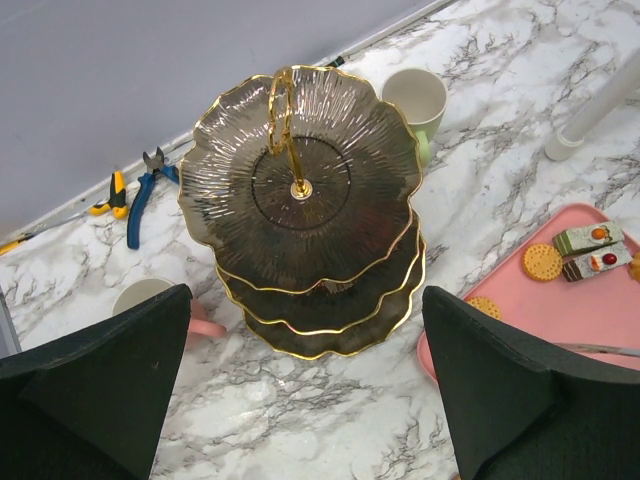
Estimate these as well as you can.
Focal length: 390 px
Which is nearer to the camera, would you say: the spot at pixel x=549, y=335 or the spot at pixel x=289, y=298? spot at pixel x=289, y=298
Is distance camera to the spot at pixel x=0, y=253 smaller than 30 centimeters? (Y/N) N
Let me know the depth of the spot at pixel x=390, y=400. (Unit: centimeters) 46.3
